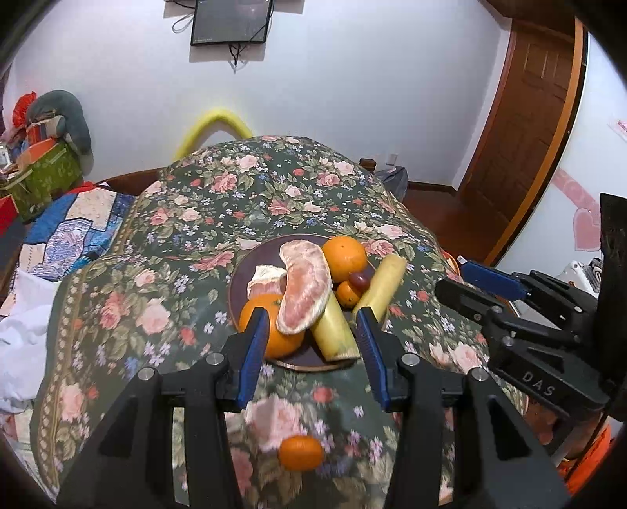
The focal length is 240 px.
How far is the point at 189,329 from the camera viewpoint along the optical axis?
0.231m

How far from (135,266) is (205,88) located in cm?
120.7

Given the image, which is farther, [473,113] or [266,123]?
[473,113]

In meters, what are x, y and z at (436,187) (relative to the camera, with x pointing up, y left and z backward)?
(0.619, -1.169, -2.040)

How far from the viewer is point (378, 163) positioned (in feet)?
5.578

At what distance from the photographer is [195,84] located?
37.57 inches

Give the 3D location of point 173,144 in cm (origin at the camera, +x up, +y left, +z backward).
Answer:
(63.8, 83.5, -114.7)

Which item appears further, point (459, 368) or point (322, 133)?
point (322, 133)

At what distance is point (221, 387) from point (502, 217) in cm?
220.9

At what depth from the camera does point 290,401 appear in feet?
0.653

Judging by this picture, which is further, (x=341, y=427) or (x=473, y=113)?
(x=473, y=113)

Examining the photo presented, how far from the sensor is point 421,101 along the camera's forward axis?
54.11 inches

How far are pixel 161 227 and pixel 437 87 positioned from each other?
6.256 feet

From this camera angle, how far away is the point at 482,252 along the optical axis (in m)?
1.547

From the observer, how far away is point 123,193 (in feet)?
2.217

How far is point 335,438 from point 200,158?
64.5 centimetres

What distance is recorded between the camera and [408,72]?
46.80 inches
